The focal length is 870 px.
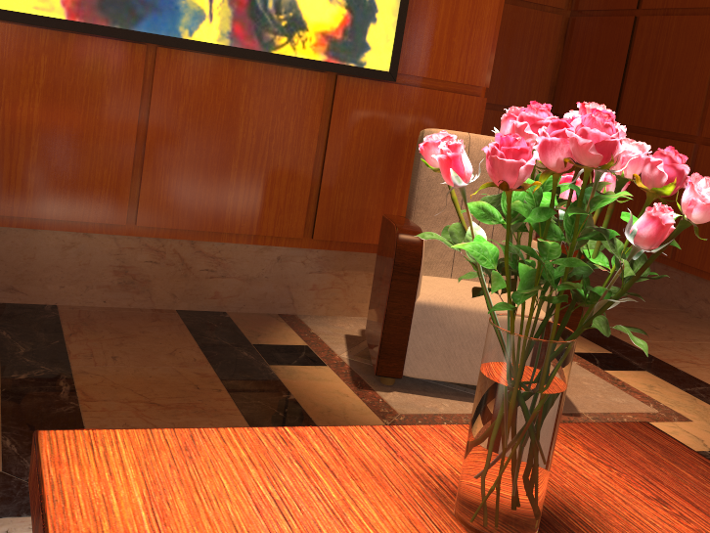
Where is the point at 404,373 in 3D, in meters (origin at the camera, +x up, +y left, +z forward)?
(-0.40, -0.18, 3.28)

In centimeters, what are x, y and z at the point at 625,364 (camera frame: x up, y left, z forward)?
(-46, -127, 413)

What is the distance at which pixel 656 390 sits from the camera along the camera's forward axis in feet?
12.5

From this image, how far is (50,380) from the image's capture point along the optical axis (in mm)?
2842

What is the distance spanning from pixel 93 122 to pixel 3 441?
1509mm

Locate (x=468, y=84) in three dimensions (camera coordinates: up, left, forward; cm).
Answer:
(86, -54, 408)

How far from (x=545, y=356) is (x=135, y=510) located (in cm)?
56

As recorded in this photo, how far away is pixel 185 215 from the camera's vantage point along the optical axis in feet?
12.1

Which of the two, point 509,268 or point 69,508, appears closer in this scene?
point 69,508

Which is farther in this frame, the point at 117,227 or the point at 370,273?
the point at 370,273

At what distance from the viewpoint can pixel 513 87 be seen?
6657 millimetres

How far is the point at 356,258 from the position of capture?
4.10 meters

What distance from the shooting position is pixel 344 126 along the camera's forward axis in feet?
12.7

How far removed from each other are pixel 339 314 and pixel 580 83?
3383mm

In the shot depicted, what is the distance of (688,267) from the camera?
550 cm

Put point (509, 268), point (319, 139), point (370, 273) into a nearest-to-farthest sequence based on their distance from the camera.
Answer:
point (509, 268) → point (319, 139) → point (370, 273)

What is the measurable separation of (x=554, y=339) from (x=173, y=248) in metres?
2.76

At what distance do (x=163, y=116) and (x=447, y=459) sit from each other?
251cm

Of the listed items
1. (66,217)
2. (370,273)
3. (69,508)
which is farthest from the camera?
(370,273)

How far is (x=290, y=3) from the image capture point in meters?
3.57

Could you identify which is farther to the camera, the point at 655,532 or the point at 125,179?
the point at 125,179

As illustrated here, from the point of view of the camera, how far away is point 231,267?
153 inches

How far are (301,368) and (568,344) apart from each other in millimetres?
2278
